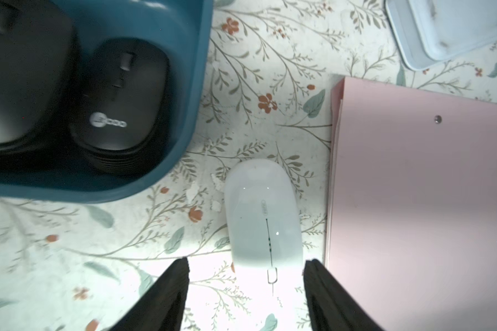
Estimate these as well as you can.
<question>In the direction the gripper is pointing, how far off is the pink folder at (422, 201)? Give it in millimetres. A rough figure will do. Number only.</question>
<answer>93</answer>
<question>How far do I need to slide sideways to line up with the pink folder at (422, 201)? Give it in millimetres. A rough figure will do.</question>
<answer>178 right</answer>
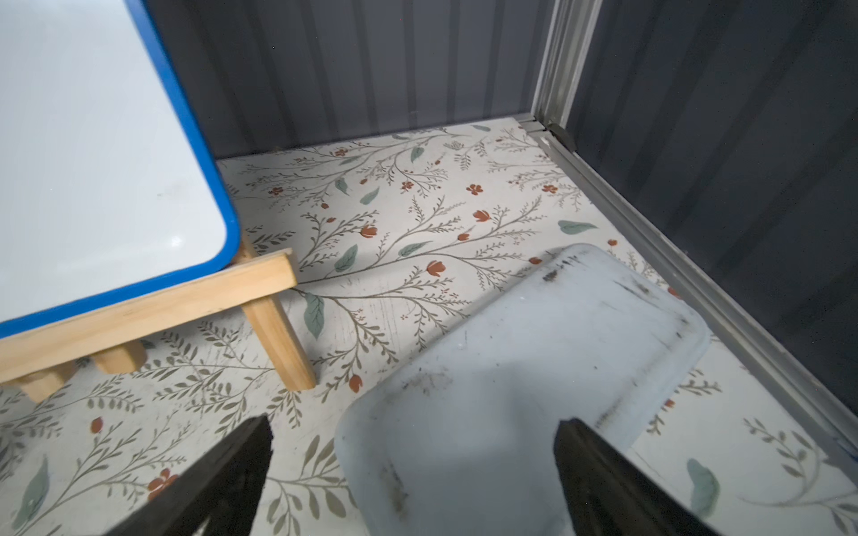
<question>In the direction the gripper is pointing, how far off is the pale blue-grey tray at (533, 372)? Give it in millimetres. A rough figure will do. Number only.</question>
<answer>53</answer>
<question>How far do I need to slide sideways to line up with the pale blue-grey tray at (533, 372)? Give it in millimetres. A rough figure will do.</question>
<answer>59 right</answer>
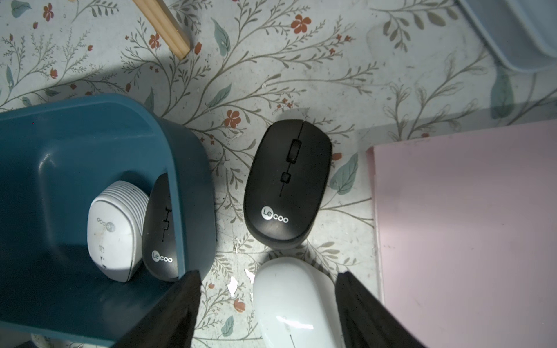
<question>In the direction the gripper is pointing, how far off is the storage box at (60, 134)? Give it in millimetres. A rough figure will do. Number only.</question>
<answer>126</answer>
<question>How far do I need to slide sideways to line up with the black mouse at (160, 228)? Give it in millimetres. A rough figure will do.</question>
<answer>95 left</answer>
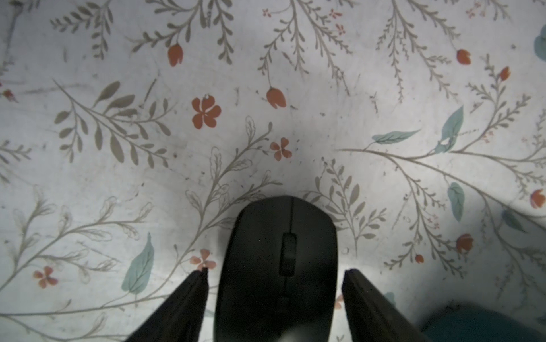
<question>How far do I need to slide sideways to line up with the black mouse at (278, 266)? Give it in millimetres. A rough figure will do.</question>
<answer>2 right</answer>
